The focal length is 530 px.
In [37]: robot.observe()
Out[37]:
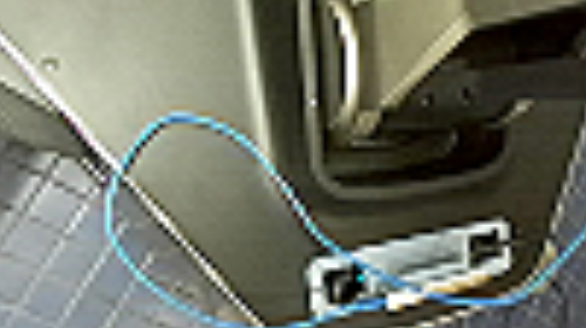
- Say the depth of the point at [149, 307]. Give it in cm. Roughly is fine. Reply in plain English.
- Estimated at 72 cm.
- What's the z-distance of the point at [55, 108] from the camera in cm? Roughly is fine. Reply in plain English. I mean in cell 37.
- It's about 39 cm away.
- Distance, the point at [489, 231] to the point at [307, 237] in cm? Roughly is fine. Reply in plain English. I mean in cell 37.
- Around 19 cm.
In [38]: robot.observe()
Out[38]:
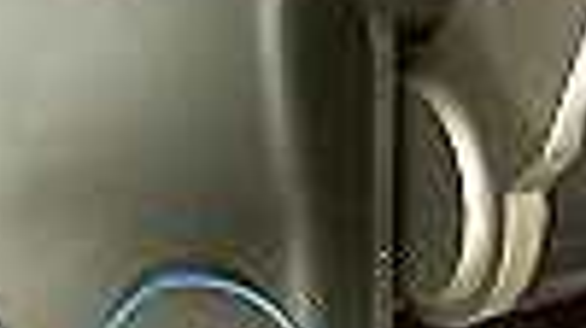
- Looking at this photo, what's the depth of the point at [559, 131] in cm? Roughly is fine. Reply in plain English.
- The camera is 16 cm from the point at [559, 131].
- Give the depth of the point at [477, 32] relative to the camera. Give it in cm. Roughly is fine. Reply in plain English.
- The camera is 19 cm from the point at [477, 32].
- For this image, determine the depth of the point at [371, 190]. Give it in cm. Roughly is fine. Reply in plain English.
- The camera is 22 cm from the point at [371, 190].
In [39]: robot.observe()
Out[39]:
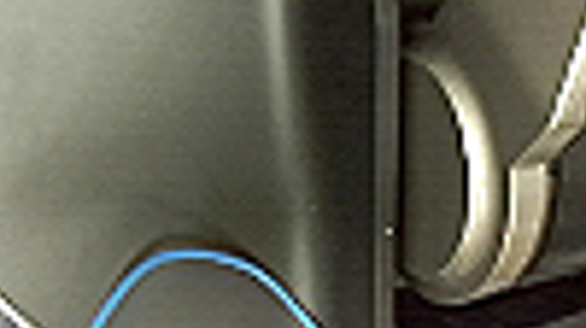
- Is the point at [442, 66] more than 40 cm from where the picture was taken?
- nope
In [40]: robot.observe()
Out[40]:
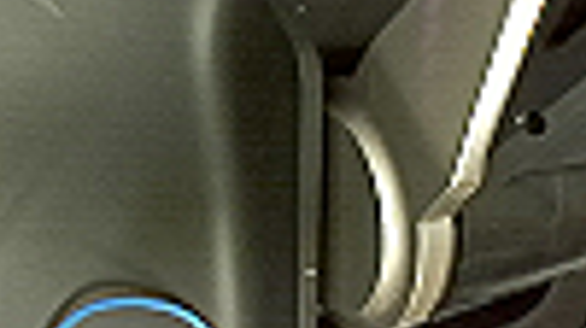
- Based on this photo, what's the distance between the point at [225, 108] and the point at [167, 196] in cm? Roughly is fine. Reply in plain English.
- I'd say 5 cm.
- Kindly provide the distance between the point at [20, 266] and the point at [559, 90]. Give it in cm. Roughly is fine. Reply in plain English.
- Estimated: 23 cm.
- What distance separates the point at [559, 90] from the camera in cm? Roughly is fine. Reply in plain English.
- It's about 19 cm away.
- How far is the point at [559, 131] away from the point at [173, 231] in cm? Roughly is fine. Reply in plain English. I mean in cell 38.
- Close to 16 cm.
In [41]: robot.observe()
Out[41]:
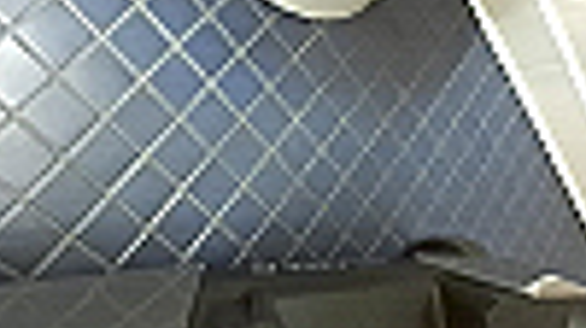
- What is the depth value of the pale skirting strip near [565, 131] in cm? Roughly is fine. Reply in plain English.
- 92 cm, roughly.
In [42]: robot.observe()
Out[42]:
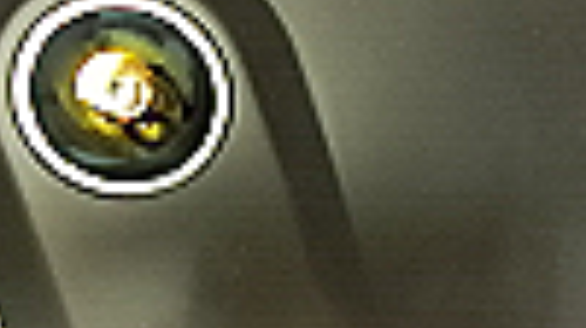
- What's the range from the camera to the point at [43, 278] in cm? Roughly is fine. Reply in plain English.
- It's roughly 16 cm from the lens.
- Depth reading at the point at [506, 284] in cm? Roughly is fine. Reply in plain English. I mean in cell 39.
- 21 cm from the camera.
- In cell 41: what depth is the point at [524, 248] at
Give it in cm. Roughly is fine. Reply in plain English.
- Around 92 cm.
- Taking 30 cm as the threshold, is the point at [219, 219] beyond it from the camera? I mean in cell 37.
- yep
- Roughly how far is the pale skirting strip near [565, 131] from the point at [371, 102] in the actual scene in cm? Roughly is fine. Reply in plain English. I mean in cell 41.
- My estimate is 44 cm.
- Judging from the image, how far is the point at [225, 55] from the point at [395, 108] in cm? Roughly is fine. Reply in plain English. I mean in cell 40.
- Close to 9 cm.
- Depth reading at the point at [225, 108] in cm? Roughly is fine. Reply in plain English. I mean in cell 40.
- The point at [225, 108] sits about 25 cm away.
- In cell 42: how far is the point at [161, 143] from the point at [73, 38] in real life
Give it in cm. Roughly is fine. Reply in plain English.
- My estimate is 4 cm.
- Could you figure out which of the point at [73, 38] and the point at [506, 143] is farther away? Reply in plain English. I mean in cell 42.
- It's the point at [506, 143].
